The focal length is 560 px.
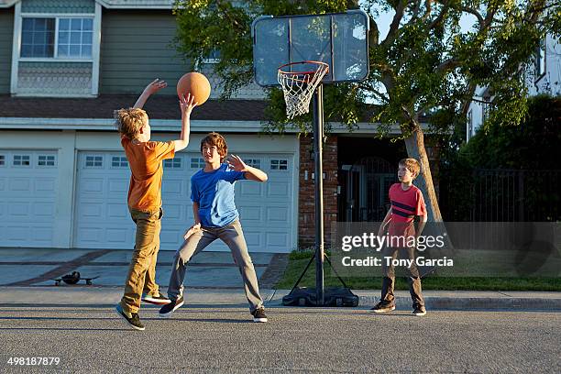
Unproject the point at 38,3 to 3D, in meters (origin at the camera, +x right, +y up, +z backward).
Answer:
(-7.18, 5.46, -16.78)

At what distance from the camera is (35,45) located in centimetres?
1673

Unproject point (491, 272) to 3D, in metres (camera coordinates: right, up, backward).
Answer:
(3.80, -1.54, -10.16)

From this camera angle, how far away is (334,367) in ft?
13.7

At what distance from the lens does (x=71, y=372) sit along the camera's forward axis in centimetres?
402

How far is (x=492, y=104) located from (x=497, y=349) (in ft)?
23.8

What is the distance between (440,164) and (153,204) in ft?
34.2

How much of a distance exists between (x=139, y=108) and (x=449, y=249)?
309 inches

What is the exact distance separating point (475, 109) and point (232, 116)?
1881 centimetres

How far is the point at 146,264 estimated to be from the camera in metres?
5.46

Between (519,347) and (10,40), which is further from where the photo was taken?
(10,40)

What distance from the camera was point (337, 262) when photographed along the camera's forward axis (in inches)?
450

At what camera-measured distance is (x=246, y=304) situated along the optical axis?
293 inches

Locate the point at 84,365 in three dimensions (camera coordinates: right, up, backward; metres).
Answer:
(-1.46, -1.33, -4.20)

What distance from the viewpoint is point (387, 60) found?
33.2ft

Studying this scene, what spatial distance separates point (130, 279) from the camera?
17.6 feet

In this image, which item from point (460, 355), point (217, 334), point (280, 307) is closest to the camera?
point (460, 355)

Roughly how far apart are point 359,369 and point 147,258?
2.40 meters

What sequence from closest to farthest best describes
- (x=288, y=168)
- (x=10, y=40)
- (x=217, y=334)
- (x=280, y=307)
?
(x=217, y=334) < (x=280, y=307) < (x=288, y=168) < (x=10, y=40)

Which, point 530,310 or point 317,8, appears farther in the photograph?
point 317,8

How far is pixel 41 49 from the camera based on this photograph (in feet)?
54.7

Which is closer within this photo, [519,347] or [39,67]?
[519,347]

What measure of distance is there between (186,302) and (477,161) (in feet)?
38.4
